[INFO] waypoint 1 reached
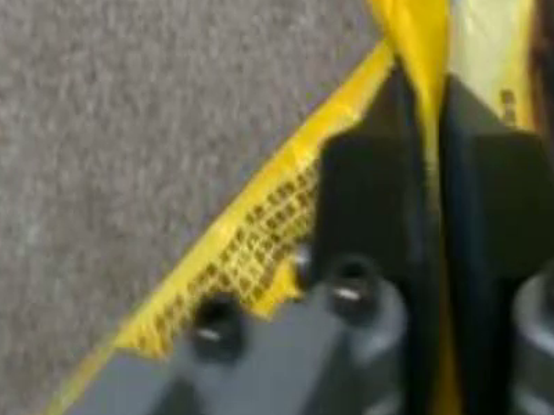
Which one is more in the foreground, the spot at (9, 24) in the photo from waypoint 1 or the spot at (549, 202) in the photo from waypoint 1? Closer: the spot at (549, 202) in the photo from waypoint 1
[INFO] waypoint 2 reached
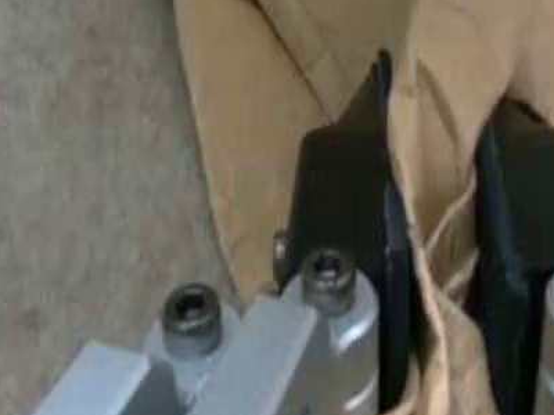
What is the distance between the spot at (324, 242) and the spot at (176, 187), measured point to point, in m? 0.074m or so.
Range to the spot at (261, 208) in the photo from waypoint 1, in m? About 0.128m from the camera.
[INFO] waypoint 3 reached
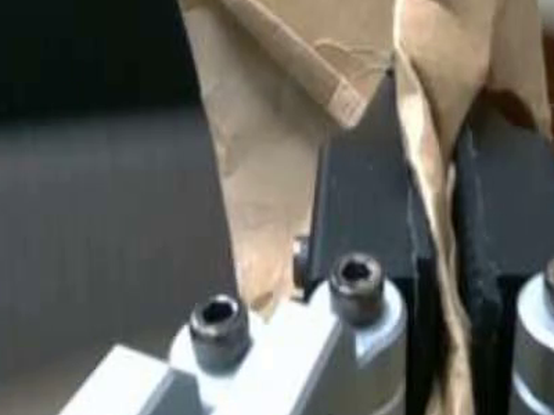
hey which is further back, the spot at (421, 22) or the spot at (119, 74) The more distant is the spot at (119, 74).
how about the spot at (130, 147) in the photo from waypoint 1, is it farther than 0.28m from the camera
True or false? False
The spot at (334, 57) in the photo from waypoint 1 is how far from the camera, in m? I'd estimate 0.139m.
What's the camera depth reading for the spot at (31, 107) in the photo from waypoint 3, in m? Close to 0.641m.
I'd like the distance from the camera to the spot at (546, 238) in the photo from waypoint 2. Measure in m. It's roughly 0.091m from the lens.
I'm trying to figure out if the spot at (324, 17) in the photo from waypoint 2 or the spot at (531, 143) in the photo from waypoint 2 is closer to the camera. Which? That would be the spot at (531, 143) in the photo from waypoint 2.
